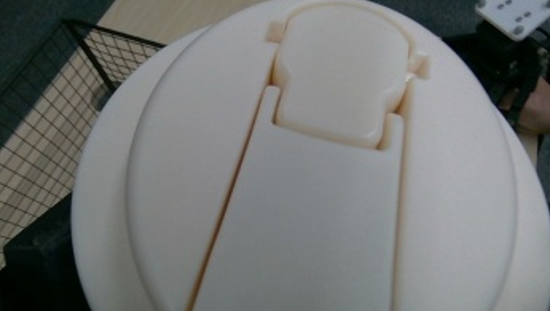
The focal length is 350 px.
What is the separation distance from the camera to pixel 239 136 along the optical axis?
2.53 inches

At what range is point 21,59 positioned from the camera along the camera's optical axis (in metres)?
1.258

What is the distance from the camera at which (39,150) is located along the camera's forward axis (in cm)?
40.4

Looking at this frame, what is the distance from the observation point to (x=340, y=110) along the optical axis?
6.6 cm

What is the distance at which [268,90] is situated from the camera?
0.069 meters

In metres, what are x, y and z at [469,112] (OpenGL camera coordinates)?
(0.038, 0.008, -0.069)

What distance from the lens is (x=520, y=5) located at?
0.309m

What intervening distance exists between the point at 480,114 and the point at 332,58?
0.031 m

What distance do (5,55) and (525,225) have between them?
165.7 centimetres

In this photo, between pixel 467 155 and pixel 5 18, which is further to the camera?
pixel 5 18

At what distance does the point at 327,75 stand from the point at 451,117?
2.5 centimetres

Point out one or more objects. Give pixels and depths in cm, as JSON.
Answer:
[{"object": "lid", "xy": [322, 184], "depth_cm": 5.9}]

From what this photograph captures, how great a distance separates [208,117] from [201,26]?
47.7cm

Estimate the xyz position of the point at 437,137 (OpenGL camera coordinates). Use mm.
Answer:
(30, 3, -65)

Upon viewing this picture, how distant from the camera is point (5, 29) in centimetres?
132.0

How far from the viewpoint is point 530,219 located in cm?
6.7

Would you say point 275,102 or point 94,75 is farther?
point 94,75

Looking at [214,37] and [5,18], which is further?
[5,18]
